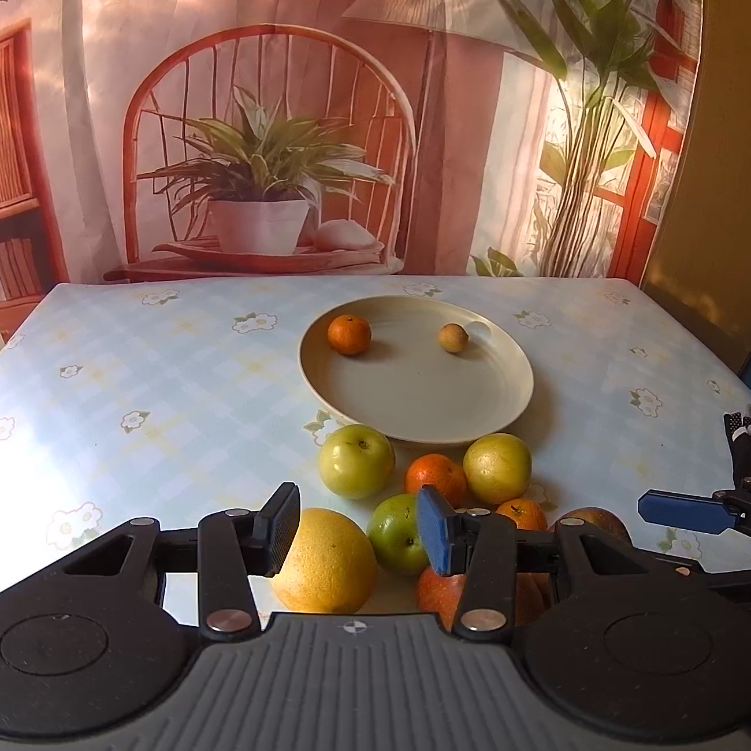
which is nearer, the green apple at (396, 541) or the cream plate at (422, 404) The green apple
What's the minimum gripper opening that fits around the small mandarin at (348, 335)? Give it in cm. Roughly 3.9 cm
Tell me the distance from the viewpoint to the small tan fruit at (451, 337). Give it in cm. Roughly 38.1 cm
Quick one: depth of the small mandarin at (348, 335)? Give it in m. Roughly 0.363 m
